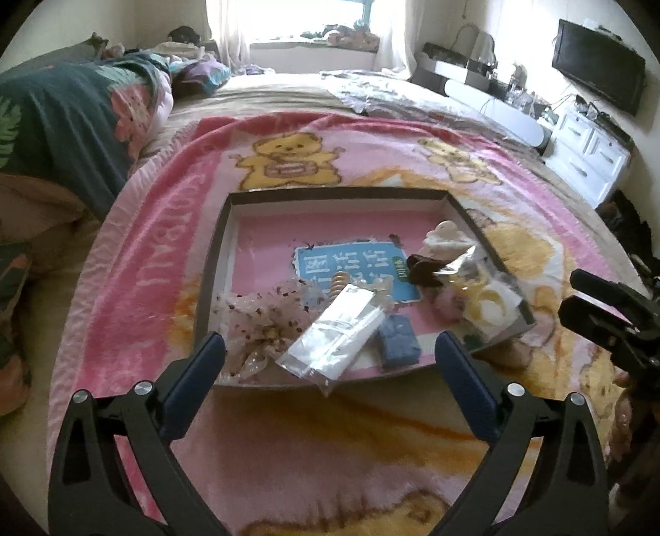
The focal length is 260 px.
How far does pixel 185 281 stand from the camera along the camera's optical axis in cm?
24.6

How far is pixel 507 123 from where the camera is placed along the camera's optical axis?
131.1 cm

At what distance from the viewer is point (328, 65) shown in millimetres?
2043

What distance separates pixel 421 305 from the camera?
0.801 feet

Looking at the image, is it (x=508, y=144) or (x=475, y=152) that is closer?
(x=475, y=152)

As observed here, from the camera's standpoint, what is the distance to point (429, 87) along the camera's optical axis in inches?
77.98

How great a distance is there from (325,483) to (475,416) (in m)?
0.13

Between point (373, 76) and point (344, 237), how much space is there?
1.58 metres

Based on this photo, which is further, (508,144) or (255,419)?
(508,144)

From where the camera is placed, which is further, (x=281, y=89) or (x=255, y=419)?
(x=281, y=89)

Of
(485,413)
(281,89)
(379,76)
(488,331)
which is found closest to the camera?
(485,413)

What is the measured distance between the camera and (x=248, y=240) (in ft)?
0.94

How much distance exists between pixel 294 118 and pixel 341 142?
0.14 meters

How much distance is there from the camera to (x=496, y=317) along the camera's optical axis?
190 mm

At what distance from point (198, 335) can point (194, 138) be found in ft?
1.50

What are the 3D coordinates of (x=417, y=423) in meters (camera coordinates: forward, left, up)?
(0.169, -0.069, -0.123)

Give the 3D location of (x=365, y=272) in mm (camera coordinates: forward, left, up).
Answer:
(264, -36, -5)

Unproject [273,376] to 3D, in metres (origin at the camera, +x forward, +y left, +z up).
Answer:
(0.161, 0.038, -0.073)

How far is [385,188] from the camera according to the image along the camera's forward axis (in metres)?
0.32

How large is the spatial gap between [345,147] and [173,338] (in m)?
0.44

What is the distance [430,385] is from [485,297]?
0.09 m

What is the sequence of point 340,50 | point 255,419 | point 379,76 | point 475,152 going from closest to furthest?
point 255,419, point 475,152, point 379,76, point 340,50

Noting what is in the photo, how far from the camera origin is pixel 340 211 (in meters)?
0.33
